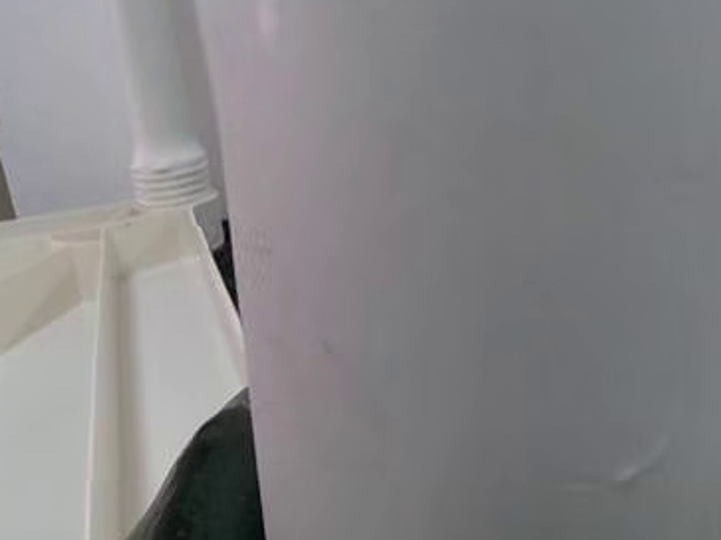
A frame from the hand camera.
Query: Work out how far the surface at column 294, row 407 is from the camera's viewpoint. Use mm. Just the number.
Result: 57
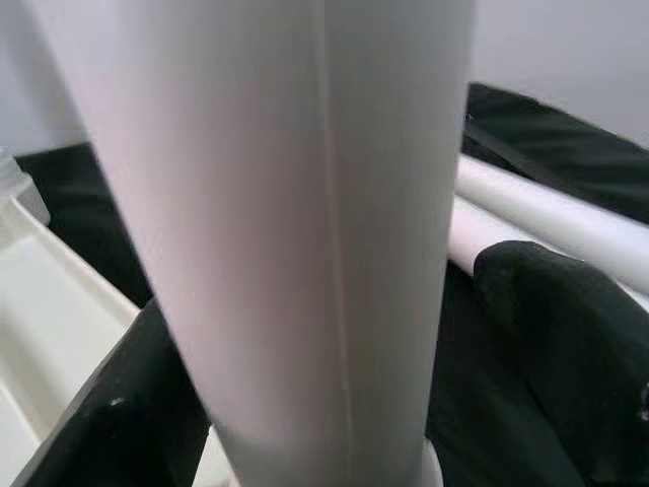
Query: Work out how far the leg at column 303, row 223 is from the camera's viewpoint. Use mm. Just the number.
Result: 48
